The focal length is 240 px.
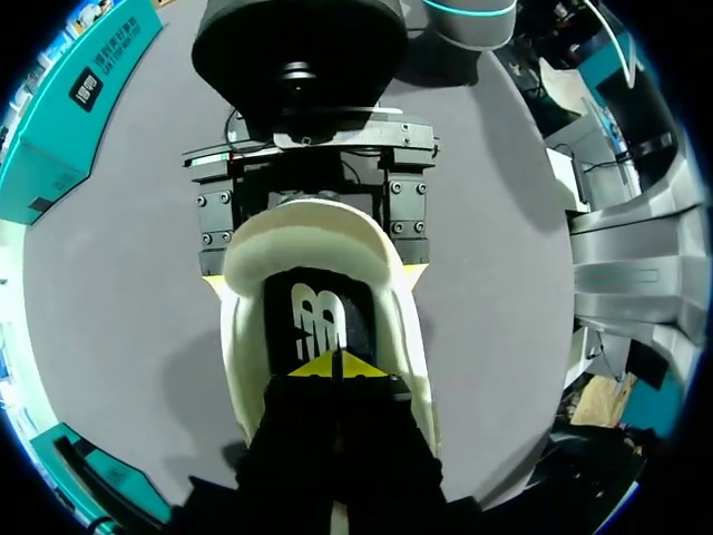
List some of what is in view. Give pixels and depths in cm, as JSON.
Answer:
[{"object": "black insole", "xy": [318, 318], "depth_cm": 12.1}]

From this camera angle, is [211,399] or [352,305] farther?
[211,399]

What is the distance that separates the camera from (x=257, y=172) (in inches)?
6.64

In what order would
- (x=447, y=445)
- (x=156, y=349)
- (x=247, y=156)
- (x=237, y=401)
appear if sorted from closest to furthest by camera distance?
(x=237, y=401)
(x=247, y=156)
(x=156, y=349)
(x=447, y=445)

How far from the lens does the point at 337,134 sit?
3.68 inches

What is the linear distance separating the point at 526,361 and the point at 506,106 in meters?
0.33

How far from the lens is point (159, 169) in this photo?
15.6 cm

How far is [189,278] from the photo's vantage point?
157mm

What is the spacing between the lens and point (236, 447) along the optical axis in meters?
0.15

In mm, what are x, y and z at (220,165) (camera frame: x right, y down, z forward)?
(-65, -52, 100)

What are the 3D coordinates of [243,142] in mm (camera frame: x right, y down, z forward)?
(-54, -64, 101)

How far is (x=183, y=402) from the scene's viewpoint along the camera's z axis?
5.85 inches

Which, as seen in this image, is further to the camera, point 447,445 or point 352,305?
point 447,445

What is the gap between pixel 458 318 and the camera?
183mm

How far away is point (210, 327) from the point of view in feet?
0.52

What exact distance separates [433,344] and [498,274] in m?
0.09

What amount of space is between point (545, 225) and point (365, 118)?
254 millimetres

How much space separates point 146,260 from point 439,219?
0.849ft
